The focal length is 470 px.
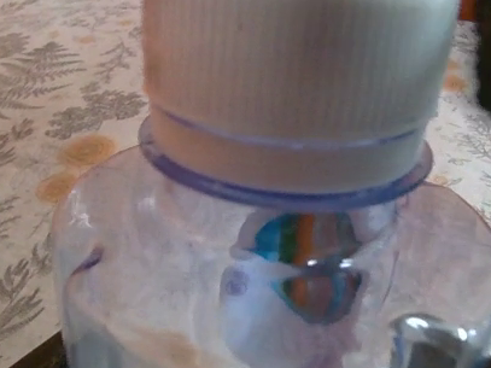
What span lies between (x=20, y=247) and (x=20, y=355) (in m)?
0.072

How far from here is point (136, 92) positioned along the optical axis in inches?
15.96

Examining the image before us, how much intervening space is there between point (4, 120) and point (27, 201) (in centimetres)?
11.5

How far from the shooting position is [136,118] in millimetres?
372

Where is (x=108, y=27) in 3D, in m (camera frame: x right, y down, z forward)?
(-0.155, -0.177, 0.524)

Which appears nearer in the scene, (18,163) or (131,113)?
(18,163)

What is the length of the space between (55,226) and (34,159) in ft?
0.258

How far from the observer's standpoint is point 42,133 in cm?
35.8

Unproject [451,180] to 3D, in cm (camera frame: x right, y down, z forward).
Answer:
(13.5, -0.2, 30.7)

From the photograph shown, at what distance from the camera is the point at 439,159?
326 mm

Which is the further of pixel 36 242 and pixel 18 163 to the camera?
pixel 18 163

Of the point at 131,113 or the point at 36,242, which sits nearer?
the point at 36,242

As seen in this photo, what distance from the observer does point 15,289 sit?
0.797ft

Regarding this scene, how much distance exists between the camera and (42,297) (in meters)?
0.239

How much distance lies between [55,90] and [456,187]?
1.092ft

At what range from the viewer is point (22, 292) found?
24.2cm

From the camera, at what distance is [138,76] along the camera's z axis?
1.404ft

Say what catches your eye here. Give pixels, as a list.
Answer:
- plain bottle (281, 331)
